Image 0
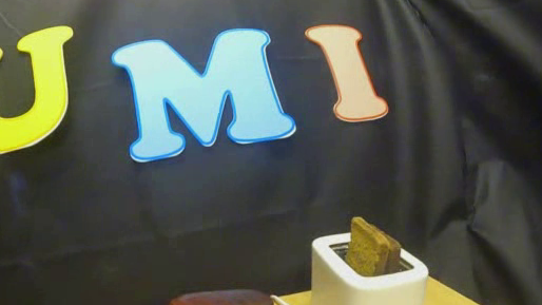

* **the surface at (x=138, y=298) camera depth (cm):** 64.0
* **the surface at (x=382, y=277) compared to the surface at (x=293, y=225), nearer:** surface at (x=382, y=277)
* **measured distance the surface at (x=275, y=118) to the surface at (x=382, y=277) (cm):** 48.0
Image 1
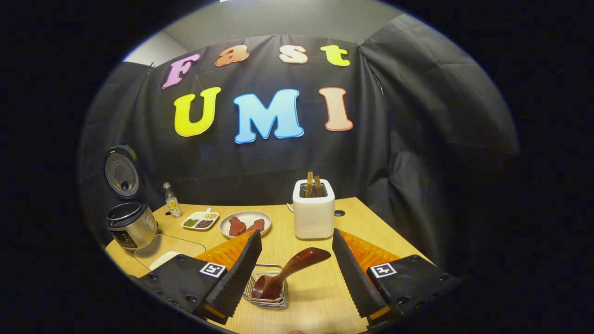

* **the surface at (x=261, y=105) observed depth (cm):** 70.3
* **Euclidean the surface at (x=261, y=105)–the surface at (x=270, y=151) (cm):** 28.6
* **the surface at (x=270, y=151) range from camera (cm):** 74.6
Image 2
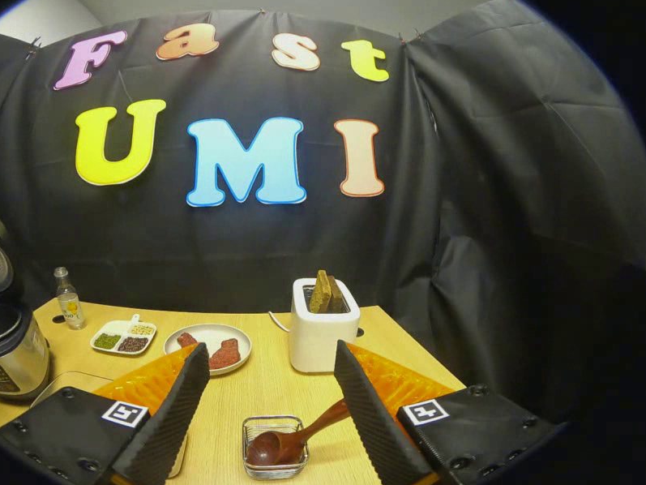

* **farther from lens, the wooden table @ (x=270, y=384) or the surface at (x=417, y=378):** wooden table @ (x=270, y=384)
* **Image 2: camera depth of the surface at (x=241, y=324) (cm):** 66.3
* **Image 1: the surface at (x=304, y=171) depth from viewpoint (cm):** 78.0
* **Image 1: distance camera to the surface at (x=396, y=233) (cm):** 35.5
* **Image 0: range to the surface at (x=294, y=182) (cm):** 77.2
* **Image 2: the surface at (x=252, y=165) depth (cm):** 73.1
